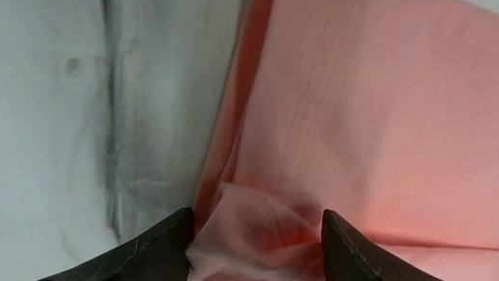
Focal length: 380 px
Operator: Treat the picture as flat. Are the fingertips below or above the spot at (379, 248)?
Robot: above
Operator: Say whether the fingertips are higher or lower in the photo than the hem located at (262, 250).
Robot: higher
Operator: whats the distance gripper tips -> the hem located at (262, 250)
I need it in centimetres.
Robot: 1.3 centimetres
